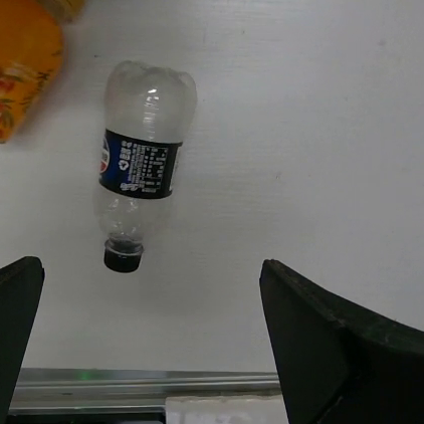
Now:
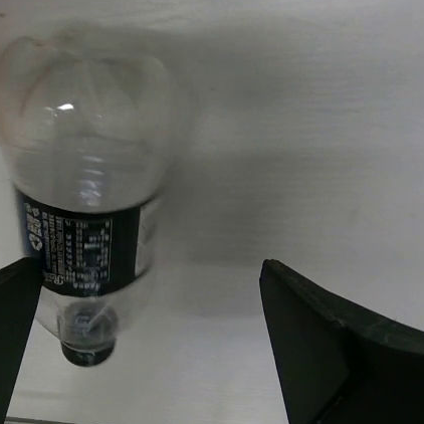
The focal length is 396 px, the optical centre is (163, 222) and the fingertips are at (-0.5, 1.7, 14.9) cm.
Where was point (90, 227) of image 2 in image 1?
[158, 151]
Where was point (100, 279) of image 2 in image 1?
[156, 187]
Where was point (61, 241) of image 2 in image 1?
[141, 160]
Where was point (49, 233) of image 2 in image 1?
[135, 156]
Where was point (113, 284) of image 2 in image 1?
[160, 192]
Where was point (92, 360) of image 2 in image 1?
[126, 264]
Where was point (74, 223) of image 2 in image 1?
[151, 149]
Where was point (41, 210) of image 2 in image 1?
[133, 142]
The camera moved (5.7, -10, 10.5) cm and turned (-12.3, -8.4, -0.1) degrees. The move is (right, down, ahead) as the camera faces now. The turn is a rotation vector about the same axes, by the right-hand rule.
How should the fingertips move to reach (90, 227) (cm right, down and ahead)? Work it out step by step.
Match in image 1: (158, 151)
Lens distortion: small
Without the rotation = (158, 151) rotated by (12.3, 8.4, 0.1) degrees = (218, 57)
Disparity in y = 57 - 227 = -170 px
Pixels from centre = 57 - 222 = -165 px
Depth = (focal length · move down - pixels from centre · move ahead) / disparity = (396 · (-10) - (-165) · 10.5) / (-170) = (-3960 - (-1732.5)) / (-170) = -2227.5 / (-170) = 13.1 cm
Right of the camera = (x - centre x) · depth / focal length = (90 - 163) · 13.1 / 396 = -2.4 cm
Down from the camera = (y - centre y) · depth / focal length = (227 - 222) · 13.1 / 396 = 0.2 cm
Offset = (right, down, depth) - fingertips = (-2.4, 0.2, 13.1) - (-0.5, 1.7, 14.9) = (-1.9, -1.5, -1.8) cm
Between the fingers? no
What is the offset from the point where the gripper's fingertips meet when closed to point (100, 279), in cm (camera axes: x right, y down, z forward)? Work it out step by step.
Match in image 1: (156, 187)
Lens distortion: small
Without the rotation = (156, 187) rotated by (12.3, 8.4, 0.1) degrees = (216, 97)
Disparity in y = 97 - 279 = -182 px
Pixels from centre = 97 - 222 = -125 px
Depth = (focal length · move down - pixels from centre · move ahead) / disparity = (396 · (-10) - (-125) · 10.5) / (-182) = (-3960 - (-1312.5)) / (-182) = -2647.5 / (-182) = 14.5 cm
Right of the camera = (x - centre x) · depth / focal length = (100 - 163) · 14.5 / 396 = -2.3 cm
Down from the camera = (y - centre y) · depth / focal length = (279 - 222) · 14.5 / 396 = 2.1 cm
Offset = (right, down, depth) - fingertips = (-2.3, 2.1, 14.5) - (-0.5, 1.7, 14.9) = (-1.8, 0.4, -0.4) cm
Between the fingers? yes
